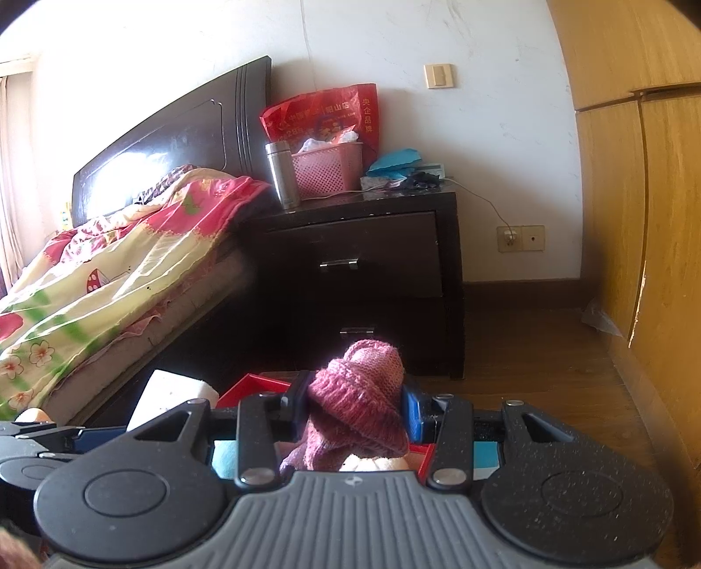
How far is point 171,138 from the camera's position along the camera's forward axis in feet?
3.367

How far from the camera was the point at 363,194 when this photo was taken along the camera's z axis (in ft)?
2.470

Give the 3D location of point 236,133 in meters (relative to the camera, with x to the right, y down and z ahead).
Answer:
(-0.388, -0.567, 0.930)

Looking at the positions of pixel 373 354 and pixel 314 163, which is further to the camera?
pixel 314 163

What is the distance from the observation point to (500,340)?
36.38 inches

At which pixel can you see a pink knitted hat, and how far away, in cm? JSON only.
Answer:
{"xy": [359, 407], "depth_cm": 10.8}

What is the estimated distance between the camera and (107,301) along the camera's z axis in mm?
502

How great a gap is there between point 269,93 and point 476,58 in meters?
0.672

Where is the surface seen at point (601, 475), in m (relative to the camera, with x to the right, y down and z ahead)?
(0.052, 0.036, 0.046)

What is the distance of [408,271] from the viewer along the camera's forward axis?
69.8cm

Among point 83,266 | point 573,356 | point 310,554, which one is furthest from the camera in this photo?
point 573,356

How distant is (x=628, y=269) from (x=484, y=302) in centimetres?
53.9

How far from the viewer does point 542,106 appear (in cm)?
74.4

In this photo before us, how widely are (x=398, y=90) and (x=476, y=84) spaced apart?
0.247 metres

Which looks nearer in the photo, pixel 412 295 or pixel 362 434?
pixel 362 434

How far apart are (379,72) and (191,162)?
734 millimetres

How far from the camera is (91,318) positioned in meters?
0.426

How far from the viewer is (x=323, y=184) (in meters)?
0.846
